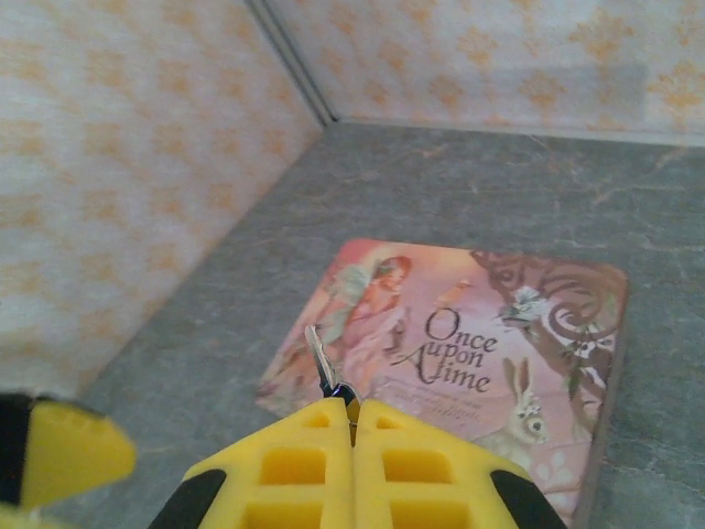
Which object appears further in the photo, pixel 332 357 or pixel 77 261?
pixel 77 261

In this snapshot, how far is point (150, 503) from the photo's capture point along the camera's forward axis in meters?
0.446

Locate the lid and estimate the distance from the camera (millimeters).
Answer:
(484, 341), 295 millimeters

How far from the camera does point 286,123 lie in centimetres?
80.3

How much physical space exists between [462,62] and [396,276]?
0.348m

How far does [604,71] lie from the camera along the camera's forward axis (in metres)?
0.452

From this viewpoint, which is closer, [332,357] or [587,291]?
[587,291]

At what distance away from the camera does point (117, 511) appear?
45.9 centimetres

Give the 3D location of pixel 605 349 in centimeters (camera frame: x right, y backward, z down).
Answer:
(14.8, -25.4, 5.3)

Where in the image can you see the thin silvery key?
(321, 363)

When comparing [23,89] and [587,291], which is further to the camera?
[23,89]

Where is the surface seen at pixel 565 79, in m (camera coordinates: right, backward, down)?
(0.238, -0.488, -0.207)

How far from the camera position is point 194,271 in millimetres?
695

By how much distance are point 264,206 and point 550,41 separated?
47.0 cm

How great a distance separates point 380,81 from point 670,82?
15.54 inches

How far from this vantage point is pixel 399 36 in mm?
592

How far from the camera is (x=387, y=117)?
2.449 ft

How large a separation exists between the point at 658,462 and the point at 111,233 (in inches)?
27.69

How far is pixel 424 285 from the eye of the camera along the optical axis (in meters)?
0.347
